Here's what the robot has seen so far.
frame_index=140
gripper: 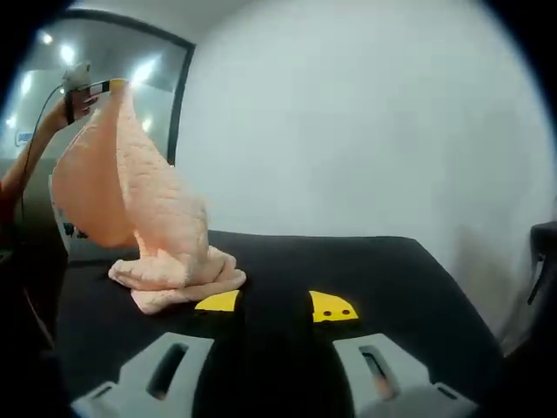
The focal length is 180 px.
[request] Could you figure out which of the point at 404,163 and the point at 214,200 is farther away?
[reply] The point at 214,200
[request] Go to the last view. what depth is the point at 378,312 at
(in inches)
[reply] 5.9 in
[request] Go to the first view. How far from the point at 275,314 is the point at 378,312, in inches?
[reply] 4.3 in
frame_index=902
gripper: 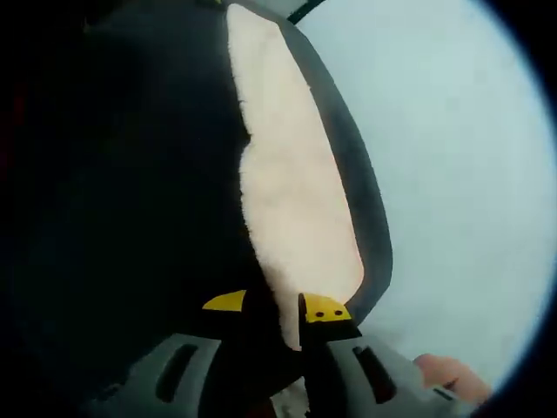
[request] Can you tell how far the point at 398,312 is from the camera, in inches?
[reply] 15.6 in
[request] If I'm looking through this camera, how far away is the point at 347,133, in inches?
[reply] 15.8 in
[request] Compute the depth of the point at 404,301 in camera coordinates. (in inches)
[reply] 15.2 in
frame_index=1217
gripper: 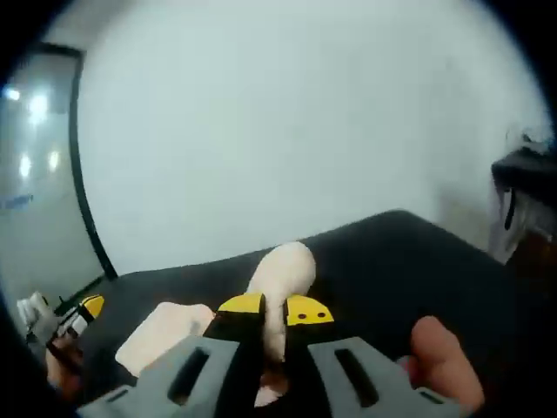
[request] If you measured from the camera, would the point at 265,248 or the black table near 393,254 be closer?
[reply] The black table near 393,254
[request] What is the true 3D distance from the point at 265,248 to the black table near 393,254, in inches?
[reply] 14.0 in
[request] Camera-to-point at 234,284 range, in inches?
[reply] 14.9 in
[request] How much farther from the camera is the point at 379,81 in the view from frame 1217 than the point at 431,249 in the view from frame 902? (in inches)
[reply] 2.3 in
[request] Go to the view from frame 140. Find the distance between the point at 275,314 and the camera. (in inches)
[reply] 6.5 in
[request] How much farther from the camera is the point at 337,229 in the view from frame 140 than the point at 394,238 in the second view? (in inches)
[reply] 6.7 in
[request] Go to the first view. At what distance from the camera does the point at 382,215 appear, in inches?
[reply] 20.8 in
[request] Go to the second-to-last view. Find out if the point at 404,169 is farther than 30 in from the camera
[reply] No
